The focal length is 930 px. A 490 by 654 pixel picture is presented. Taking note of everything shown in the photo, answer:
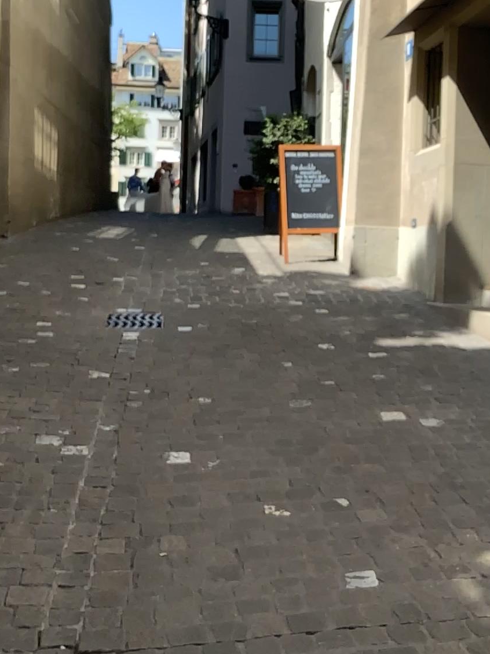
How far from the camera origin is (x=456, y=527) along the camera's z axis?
309 cm

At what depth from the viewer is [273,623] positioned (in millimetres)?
2513

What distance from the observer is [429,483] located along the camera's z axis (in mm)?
3458

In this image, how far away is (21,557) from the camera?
9.41 ft

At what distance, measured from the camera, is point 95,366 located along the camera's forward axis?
16.3 ft

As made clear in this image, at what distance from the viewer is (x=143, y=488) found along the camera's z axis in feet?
11.2

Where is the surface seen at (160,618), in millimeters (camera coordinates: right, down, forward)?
(-218, 762, 2548)

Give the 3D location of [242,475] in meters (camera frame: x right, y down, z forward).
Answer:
(0.00, 0.55, 3.55)

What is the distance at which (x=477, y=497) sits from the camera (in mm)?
3333

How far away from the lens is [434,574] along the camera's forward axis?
2767 millimetres

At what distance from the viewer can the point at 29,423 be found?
4050mm
